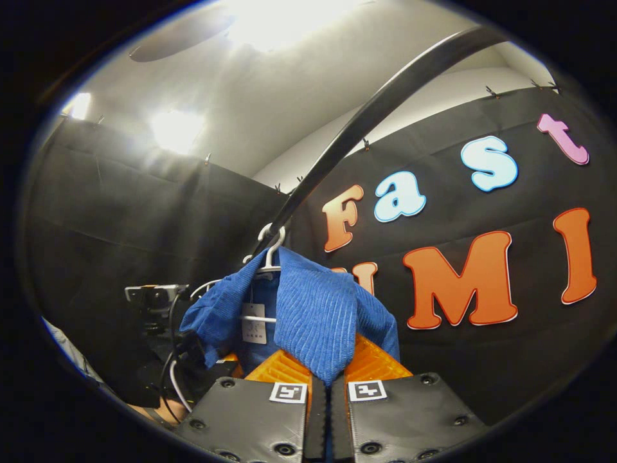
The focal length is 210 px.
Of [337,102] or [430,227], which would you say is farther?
[337,102]

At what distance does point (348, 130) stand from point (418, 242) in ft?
2.175

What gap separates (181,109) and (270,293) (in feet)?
7.667

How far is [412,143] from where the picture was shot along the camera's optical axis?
810 millimetres

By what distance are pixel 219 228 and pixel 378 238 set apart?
88.0 cm

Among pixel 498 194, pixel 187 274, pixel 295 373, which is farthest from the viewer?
pixel 187 274

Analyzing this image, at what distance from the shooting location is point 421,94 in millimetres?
968

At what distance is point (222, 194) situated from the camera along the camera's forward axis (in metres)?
1.197

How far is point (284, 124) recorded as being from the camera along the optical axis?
2.103 m

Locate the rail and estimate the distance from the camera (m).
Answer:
[373,116], 0.127 m

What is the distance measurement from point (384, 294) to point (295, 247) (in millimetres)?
724

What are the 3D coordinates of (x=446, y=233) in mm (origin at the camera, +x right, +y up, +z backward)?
(471, -6, -591)

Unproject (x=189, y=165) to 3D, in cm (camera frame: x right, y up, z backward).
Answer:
(-78.2, 48.5, -111.5)

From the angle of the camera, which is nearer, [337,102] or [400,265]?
[400,265]

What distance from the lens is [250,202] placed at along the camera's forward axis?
50.76 inches

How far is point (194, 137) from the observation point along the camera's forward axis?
197.8 centimetres

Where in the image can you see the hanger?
[268,256]

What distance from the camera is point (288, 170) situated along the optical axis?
2119 mm

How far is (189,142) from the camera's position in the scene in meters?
2.007
